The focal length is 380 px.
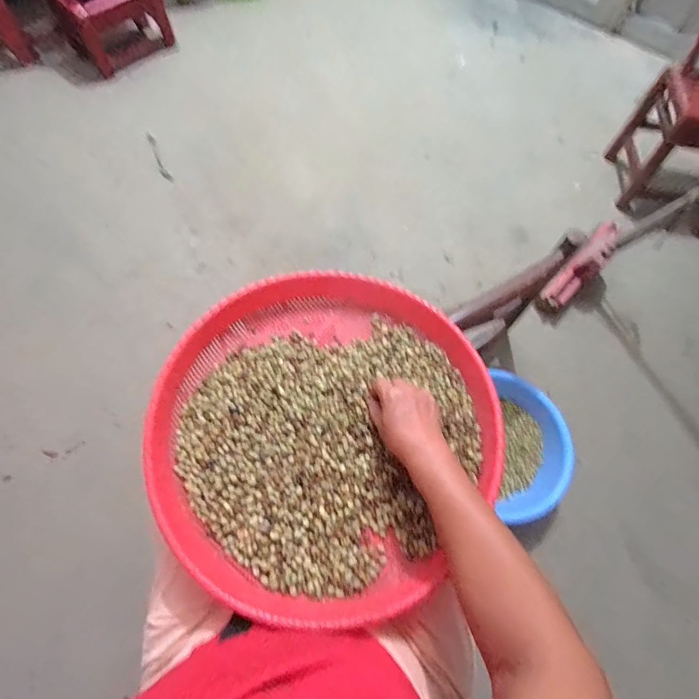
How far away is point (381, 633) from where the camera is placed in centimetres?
44.0

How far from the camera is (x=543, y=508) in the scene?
83.3 centimetres

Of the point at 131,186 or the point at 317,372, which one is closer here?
the point at 317,372

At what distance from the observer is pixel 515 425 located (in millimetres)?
953

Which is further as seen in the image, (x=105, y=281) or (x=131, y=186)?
(x=131, y=186)

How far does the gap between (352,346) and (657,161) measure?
54.86 inches

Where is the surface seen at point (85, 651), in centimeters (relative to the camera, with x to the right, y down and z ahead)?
(-54.6, 62.3, 79.2)

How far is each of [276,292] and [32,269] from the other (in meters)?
0.97

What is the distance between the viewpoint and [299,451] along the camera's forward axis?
0.52 m

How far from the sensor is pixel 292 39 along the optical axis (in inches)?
53.09

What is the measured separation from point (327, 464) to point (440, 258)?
136.6 cm

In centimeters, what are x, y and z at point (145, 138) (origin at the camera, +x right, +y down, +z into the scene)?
(-77.4, -80.2, 145.5)

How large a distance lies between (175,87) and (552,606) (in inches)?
76.01

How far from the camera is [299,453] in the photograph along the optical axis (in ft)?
1.70

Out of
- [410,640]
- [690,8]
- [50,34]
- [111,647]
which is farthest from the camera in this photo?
[50,34]

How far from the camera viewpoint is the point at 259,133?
56.47 inches

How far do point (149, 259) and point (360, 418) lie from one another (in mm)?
1066

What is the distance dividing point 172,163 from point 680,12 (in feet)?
5.81

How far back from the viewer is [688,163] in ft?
4.04

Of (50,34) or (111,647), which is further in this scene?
(50,34)

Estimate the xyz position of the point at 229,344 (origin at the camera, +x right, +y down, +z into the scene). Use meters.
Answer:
(-0.184, -0.007, 0.589)

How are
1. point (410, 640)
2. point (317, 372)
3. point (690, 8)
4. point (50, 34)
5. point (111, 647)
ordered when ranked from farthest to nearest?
1. point (50, 34)
2. point (690, 8)
3. point (111, 647)
4. point (317, 372)
5. point (410, 640)

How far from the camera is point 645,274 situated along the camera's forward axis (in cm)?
135.1
